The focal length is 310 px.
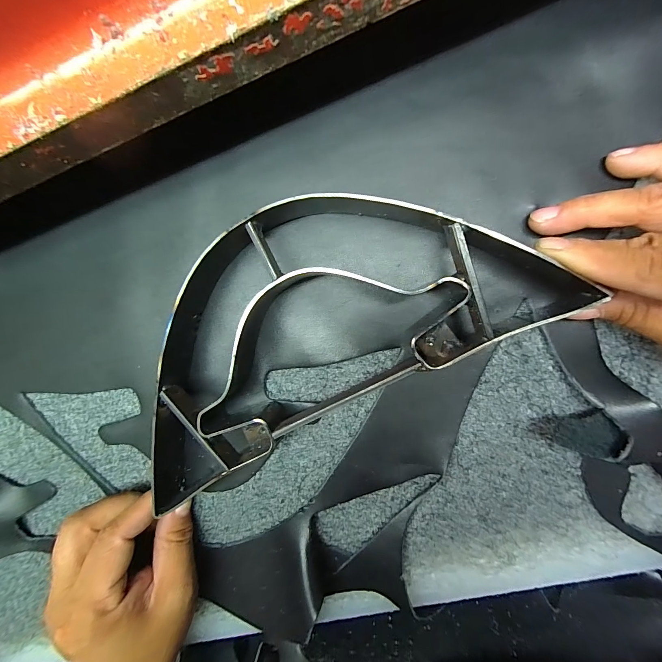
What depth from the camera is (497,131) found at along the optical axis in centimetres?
17.4

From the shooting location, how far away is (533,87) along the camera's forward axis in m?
0.17

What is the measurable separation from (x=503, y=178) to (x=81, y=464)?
0.34 metres

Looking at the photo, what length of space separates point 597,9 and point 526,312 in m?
0.16

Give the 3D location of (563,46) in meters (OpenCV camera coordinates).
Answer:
(0.125, -0.153, 0.166)

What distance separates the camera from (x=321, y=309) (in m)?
0.20

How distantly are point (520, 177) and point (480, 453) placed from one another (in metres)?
0.17

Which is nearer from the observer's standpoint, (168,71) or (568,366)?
(168,71)

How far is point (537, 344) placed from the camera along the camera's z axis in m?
0.18

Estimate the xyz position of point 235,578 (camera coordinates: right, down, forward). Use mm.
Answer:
(-68, 176, 220)

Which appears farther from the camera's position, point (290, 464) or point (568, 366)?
point (290, 464)

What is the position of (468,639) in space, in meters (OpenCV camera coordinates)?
(0.107, 0.241, 0.242)

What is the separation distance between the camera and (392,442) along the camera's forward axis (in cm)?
19.6

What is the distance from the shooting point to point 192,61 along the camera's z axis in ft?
0.41

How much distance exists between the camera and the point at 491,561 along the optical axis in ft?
0.66

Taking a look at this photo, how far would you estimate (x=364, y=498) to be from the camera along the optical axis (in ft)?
0.68

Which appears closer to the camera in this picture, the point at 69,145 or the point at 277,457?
the point at 69,145

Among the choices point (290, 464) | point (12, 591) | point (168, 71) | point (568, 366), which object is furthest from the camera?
point (12, 591)

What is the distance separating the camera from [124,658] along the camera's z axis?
0.561ft

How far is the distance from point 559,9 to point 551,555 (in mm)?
313

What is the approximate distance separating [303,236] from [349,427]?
126mm

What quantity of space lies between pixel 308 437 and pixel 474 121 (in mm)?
215

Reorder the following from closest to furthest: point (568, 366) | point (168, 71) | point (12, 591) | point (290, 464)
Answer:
1. point (168, 71)
2. point (568, 366)
3. point (290, 464)
4. point (12, 591)
